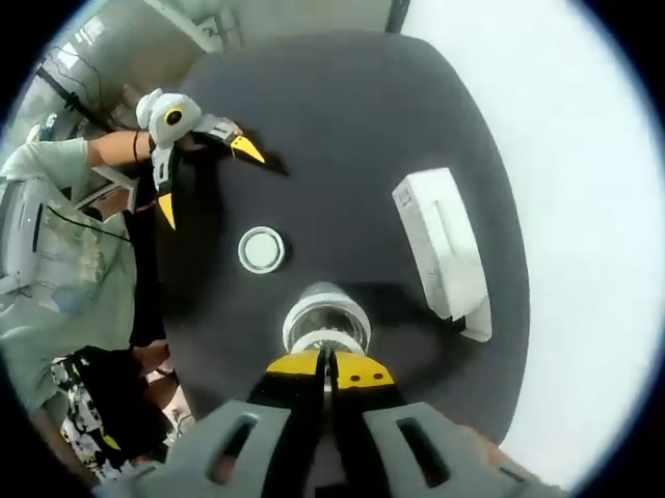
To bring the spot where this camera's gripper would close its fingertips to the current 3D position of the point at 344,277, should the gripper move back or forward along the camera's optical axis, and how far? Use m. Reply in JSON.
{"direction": "forward", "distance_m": 0.168}

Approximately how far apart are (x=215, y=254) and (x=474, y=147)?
50.4 centimetres

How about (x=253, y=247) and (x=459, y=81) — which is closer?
(x=253, y=247)

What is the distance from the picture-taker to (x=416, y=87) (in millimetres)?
348

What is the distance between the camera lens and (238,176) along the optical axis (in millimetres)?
307

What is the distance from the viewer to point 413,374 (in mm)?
281

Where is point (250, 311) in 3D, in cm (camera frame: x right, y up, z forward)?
(-11.1, -8.9, 28.4)

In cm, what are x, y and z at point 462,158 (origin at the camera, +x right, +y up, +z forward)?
(24.7, 16.8, 33.1)

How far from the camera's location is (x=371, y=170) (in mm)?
317

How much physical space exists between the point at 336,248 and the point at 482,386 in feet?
1.266

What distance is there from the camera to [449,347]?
0.945ft

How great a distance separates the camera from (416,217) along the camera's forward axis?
0.851ft

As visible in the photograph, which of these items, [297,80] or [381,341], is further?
[297,80]

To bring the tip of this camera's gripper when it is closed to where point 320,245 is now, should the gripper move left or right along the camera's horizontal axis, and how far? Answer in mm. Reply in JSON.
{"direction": "left", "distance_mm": 25}

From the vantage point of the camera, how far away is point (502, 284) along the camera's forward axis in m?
0.304

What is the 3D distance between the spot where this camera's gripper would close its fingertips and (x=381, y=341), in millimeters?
187

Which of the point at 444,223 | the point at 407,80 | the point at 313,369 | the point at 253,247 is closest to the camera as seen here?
the point at 313,369

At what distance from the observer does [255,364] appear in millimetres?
274

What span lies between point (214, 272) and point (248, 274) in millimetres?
55

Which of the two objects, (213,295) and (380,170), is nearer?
(213,295)

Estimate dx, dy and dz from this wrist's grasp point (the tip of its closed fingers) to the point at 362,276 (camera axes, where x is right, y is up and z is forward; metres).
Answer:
(0.032, 0.016, 0.169)

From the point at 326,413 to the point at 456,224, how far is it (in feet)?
1.075

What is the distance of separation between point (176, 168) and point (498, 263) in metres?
0.545

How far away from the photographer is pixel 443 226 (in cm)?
23.9

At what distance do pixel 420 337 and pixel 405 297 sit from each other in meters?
0.069

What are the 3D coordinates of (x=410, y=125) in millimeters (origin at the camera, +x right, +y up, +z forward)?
(145, 222, 333)

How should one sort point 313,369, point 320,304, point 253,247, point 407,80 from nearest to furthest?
point 313,369, point 320,304, point 253,247, point 407,80
